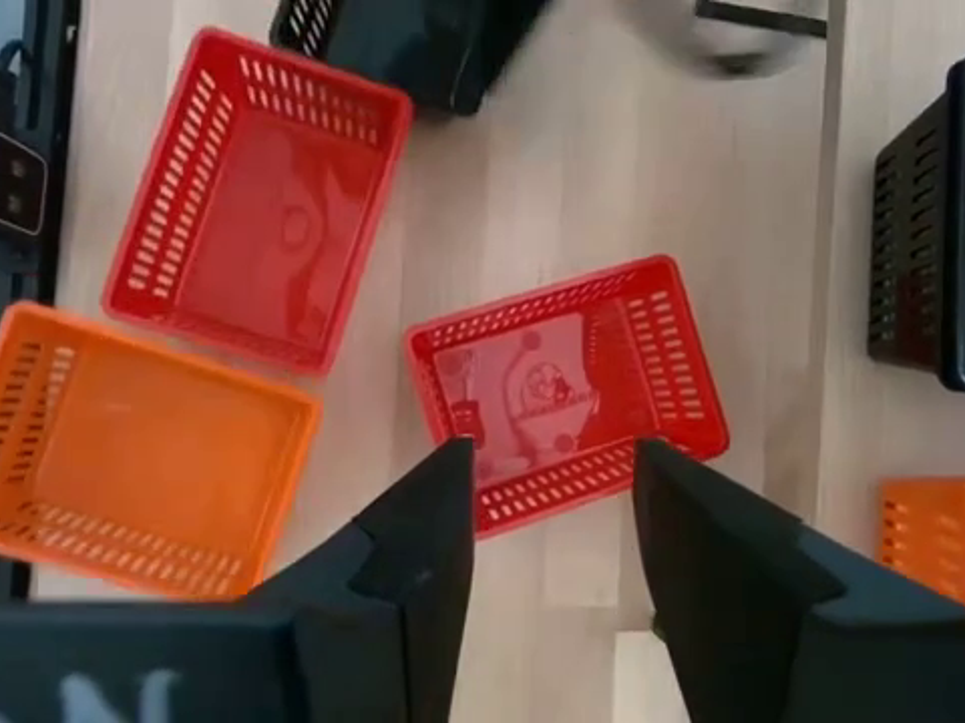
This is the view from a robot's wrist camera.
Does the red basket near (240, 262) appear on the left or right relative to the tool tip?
left
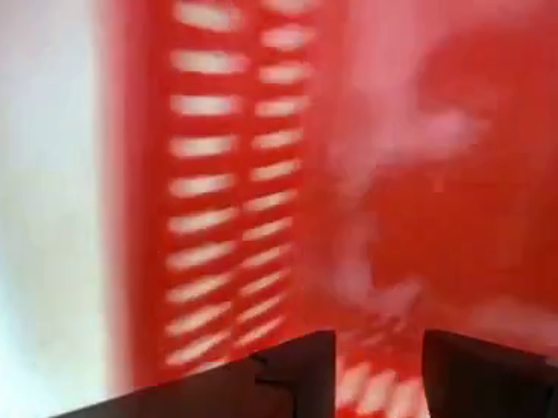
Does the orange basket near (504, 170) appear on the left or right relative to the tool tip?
right
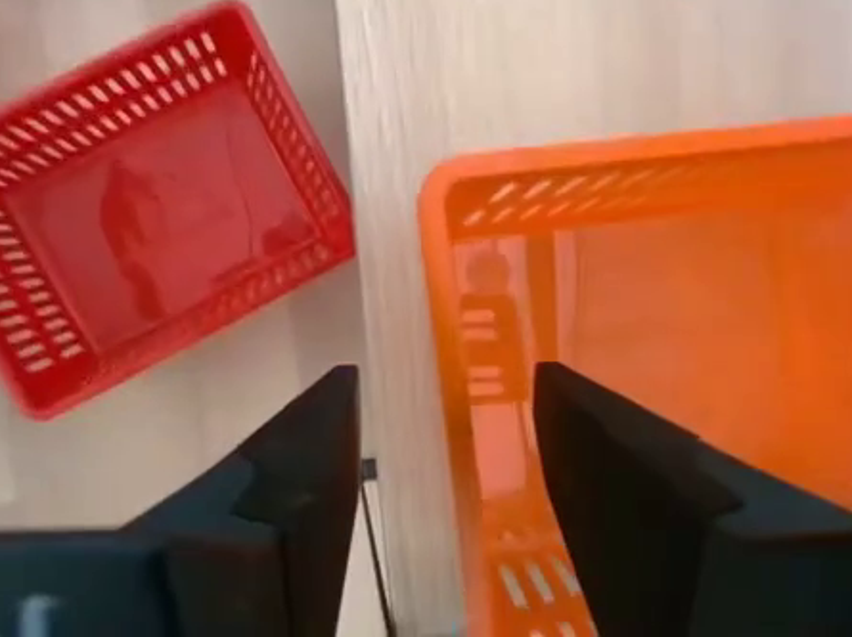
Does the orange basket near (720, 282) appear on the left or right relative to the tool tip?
right
